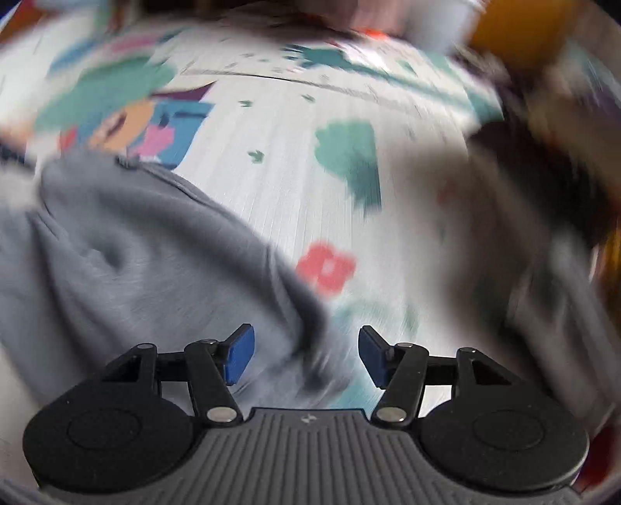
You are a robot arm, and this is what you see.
Prompt: Which one is closer up, the spot at (487,109) or the spot at (463,380)?
Response: The spot at (463,380).

Prompt: Which one is closer up, the spot at (386,88) or the spot at (268,91)?
Response: The spot at (268,91).

Prompt: Which one is closer up, the spot at (346,323) or the spot at (312,135)?
Response: The spot at (346,323).

